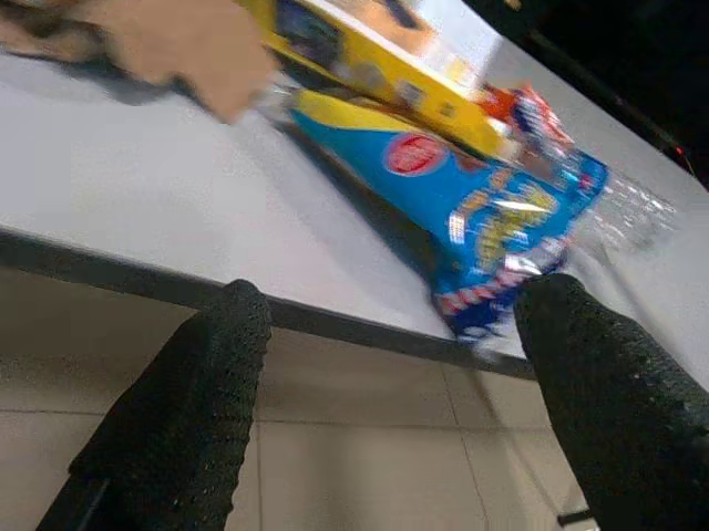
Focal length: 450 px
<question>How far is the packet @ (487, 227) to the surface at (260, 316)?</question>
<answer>11.5 cm.</answer>
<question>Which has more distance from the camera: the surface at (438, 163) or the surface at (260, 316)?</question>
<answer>The surface at (438, 163).</answer>
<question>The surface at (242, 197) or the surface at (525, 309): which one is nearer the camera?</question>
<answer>The surface at (525, 309).</answer>
